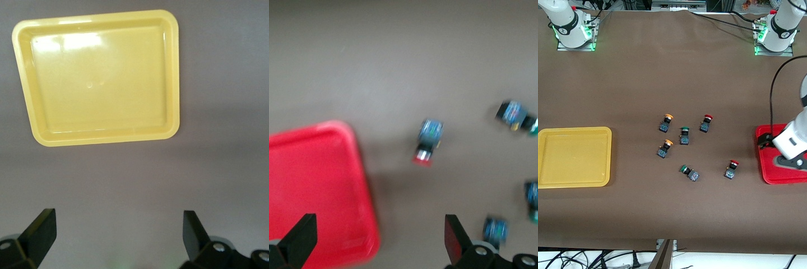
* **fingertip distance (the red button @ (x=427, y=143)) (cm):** 24.5
